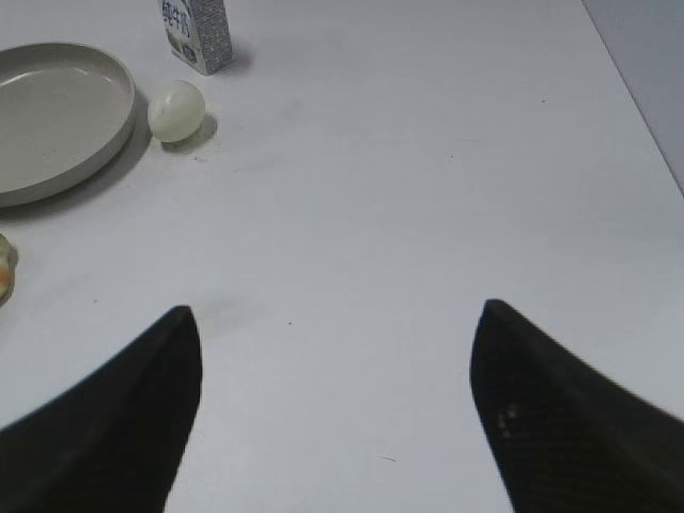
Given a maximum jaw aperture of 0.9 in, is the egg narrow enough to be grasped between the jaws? No
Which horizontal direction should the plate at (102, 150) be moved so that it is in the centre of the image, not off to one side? Right
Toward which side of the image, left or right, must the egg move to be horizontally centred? Right
